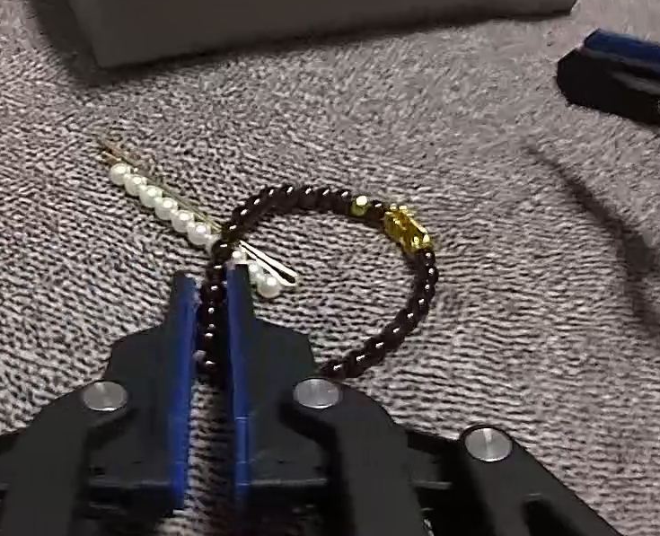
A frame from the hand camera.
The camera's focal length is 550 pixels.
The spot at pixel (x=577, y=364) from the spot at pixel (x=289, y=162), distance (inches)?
4.0 in.
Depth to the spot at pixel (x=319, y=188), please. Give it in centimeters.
15.0 cm.
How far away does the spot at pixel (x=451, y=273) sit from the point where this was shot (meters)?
0.148 m.
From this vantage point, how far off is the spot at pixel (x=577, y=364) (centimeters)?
14.2 cm.
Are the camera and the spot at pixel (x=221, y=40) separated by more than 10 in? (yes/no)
No.
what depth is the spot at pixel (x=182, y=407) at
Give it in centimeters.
8.4 cm.
